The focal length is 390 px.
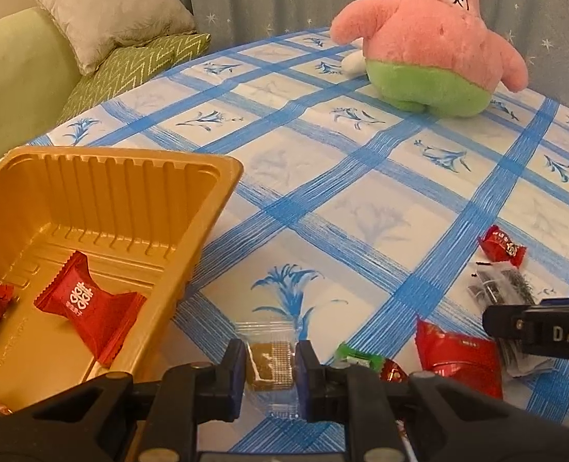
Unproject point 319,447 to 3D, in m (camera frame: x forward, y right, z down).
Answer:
(0.170, 0.018, 0.108)

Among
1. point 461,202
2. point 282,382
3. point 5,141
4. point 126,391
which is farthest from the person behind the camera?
point 5,141

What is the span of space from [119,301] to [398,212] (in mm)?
217

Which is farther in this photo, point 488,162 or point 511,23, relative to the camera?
point 511,23

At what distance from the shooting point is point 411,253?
267 mm

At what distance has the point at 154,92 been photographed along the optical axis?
479mm

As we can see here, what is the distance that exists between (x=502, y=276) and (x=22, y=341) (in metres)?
0.324

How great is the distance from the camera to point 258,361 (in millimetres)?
143

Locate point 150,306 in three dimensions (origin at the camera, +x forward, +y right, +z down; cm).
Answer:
(15.7, -5.8, 3.2)

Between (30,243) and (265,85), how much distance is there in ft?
1.120

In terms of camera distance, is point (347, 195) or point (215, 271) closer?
point (215, 271)

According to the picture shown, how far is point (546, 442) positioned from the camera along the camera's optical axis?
0.053m

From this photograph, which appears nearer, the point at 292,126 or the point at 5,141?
the point at 292,126

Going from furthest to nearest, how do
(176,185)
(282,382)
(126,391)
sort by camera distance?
(176,185), (282,382), (126,391)

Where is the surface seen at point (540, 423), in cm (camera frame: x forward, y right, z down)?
(5.9, 5.4, 3.9)

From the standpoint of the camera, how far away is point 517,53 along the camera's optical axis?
14.85 inches

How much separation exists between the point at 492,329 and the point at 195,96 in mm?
426

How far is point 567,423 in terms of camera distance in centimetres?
16.3

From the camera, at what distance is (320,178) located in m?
0.332

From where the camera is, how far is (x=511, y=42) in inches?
22.41

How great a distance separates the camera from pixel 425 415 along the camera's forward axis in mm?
75

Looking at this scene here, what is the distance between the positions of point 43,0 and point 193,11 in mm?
508

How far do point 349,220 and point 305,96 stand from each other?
22.7 centimetres
